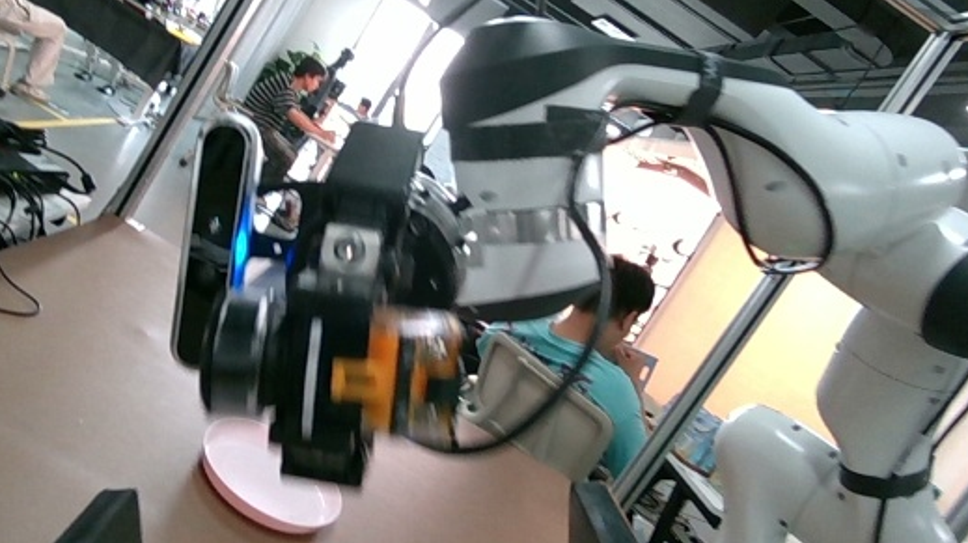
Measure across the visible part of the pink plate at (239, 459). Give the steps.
Actual span ≈ 18.2 cm
Edges: (208, 431), (319, 527)
Apparent span = sqrt((319 - 208)^2 + (527 - 431)^2) = 147 px
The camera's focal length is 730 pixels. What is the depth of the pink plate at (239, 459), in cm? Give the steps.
Depth = focal length * actual span / apparent span = 730 * 18.2 / 147 = 90.4 cm
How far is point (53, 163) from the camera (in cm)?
134.4
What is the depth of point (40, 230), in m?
1.223
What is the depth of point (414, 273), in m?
0.340
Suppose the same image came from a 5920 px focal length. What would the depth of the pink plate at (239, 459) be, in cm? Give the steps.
Depth = focal length * actual span / apparent span = 5920 * 18.2 / 147 = 733.0 cm
